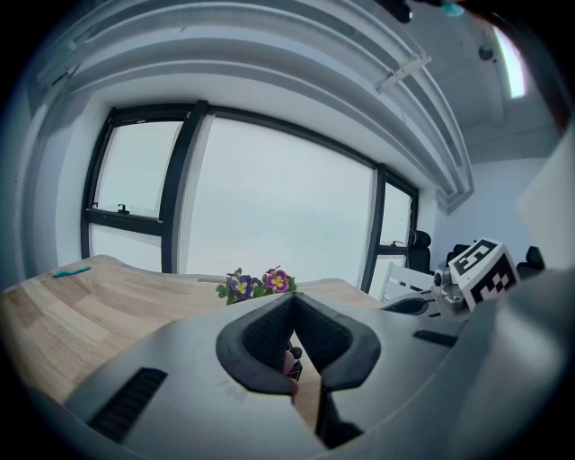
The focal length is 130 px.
the point at (264, 137) depth ... 87.1 cm
distance camera to the point at (204, 173) ... 77.3 cm
nearer the camera, the point at (319, 135) or the point at (207, 118) ... The point at (207, 118)
the point at (371, 189) to the point at (207, 118) dist ... 154.1 cm
sensor-to-point at (373, 162) distance ... 114.4 cm
